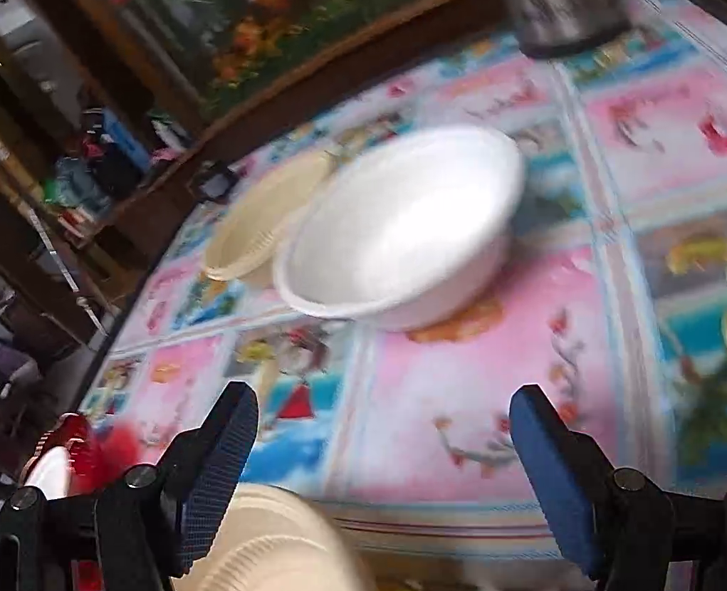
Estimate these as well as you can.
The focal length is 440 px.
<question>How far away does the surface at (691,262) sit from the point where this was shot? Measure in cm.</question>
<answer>16.2 cm.</answer>
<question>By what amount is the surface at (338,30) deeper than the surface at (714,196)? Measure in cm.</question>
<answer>98.4 cm.</answer>
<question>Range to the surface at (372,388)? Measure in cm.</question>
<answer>23.3 cm.</answer>
